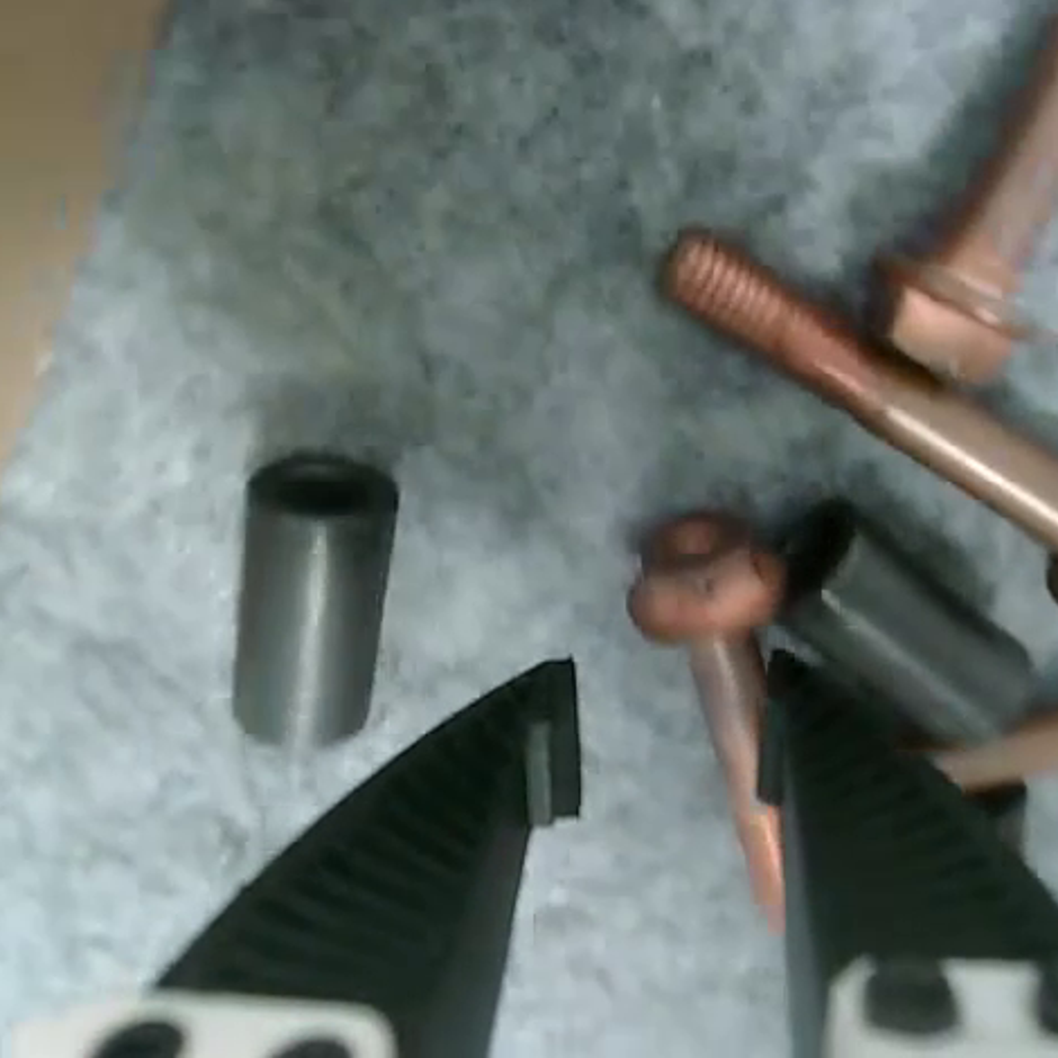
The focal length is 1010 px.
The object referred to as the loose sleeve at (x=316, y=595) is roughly 37 mm long.
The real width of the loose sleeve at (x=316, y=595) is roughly 17 mm.
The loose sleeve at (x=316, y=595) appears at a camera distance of 122 mm.
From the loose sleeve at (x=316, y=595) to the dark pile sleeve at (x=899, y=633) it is 72 mm.
